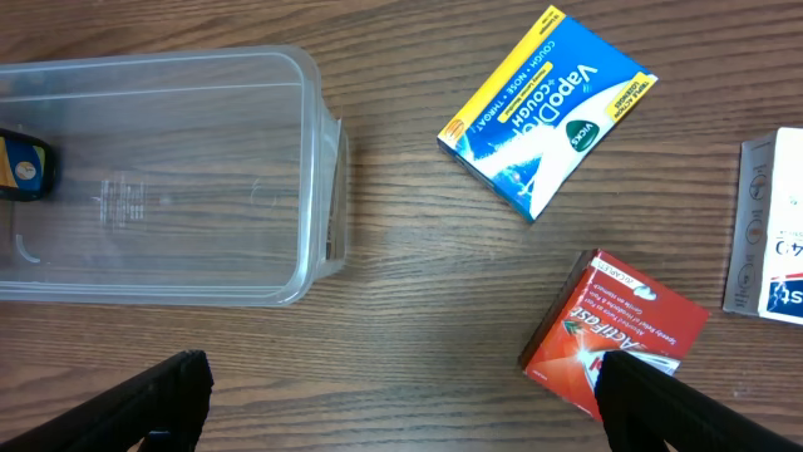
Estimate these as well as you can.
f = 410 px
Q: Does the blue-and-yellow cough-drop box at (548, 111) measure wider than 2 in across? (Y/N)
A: Y
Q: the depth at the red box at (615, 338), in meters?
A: About 0.231 m from the camera.
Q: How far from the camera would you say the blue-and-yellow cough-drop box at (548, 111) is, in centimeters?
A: Roughly 24.9 cm.
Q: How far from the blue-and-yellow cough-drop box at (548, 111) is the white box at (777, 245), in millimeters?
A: Looks like 142 mm.
